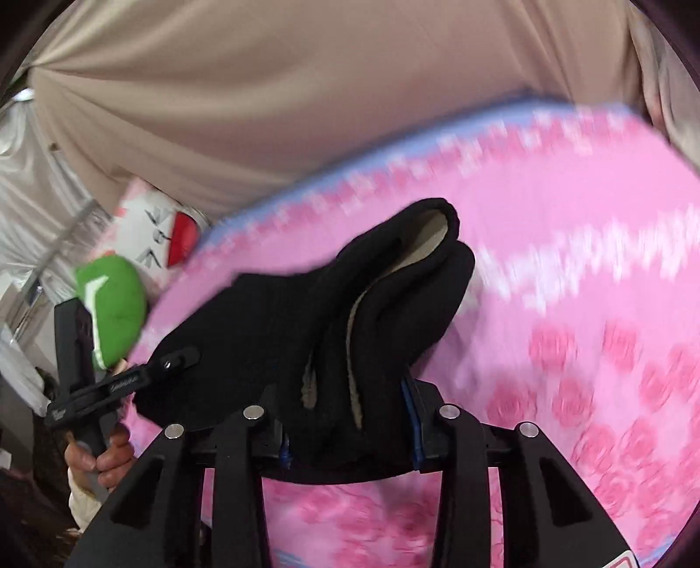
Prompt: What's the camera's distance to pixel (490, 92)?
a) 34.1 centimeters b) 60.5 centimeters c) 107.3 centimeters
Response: a) 34.1 centimeters

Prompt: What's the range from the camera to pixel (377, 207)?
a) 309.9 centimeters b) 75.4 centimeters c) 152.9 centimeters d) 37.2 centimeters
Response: d) 37.2 centimeters

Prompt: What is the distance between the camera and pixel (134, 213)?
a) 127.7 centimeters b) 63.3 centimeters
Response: b) 63.3 centimeters

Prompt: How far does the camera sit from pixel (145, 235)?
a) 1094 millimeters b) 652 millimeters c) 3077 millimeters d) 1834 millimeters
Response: b) 652 millimeters

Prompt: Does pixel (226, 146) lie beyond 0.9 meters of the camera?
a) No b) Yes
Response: a) No

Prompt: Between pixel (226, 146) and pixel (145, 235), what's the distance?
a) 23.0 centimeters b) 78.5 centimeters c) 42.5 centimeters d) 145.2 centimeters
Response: c) 42.5 centimeters

